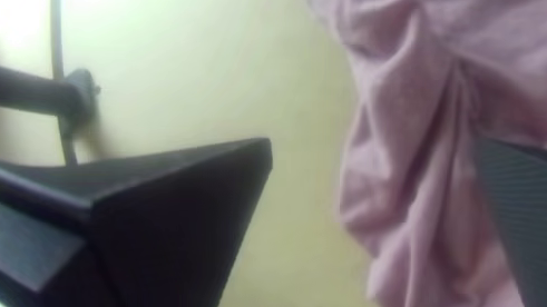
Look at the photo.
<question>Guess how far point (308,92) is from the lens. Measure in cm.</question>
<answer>21.5cm</answer>
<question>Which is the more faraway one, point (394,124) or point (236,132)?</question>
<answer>Point (236,132)</answer>
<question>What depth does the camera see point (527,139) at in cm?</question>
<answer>16.9cm</answer>
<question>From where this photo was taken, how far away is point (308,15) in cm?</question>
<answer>21.4cm</answer>
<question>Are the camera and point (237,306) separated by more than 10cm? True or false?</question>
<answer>True</answer>
